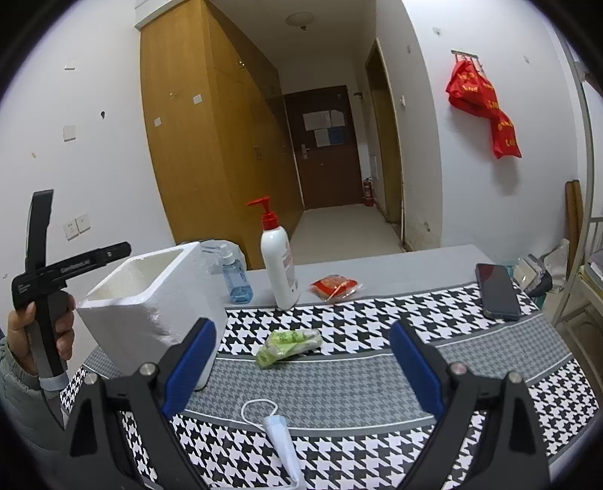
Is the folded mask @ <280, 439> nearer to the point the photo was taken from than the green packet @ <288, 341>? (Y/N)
Y
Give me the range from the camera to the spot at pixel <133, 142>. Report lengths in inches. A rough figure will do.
approximately 44 in
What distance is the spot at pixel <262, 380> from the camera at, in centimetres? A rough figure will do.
approximately 28 cm
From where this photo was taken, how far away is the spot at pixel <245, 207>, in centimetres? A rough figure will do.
approximately 160 cm
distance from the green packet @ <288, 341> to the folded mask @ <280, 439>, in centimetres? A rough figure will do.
approximately 14 cm
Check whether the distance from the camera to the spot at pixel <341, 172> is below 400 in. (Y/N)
Y
